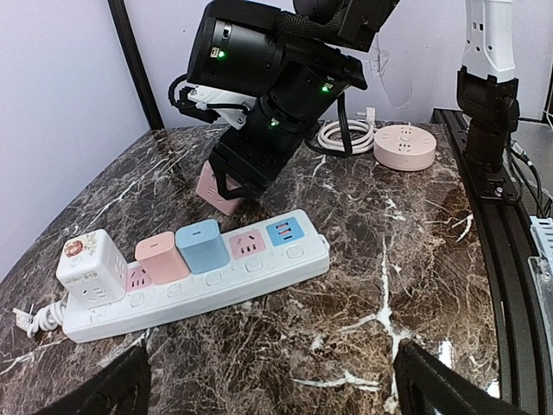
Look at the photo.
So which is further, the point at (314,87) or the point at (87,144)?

point at (87,144)

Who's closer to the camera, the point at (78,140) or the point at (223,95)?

point at (223,95)

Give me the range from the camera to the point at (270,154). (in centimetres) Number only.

28.4

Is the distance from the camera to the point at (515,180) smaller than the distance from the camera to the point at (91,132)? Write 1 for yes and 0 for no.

1

